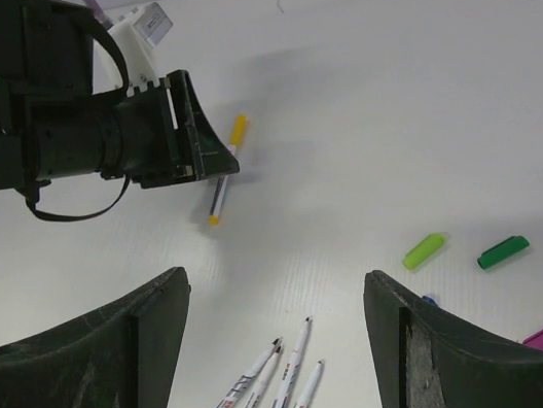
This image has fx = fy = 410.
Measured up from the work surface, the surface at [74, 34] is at 22.2 cm.
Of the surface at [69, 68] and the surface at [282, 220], the surface at [282, 220] is lower.
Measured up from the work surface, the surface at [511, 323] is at 0.0 cm.
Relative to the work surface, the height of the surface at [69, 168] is 16.6 cm.
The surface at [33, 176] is 18.3 cm above the work surface.
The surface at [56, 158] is 18.1 cm above the work surface.
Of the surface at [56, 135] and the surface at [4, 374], the surface at [56, 135] is lower.
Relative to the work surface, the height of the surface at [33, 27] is 24.0 cm.
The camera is 36.1 cm above the work surface.
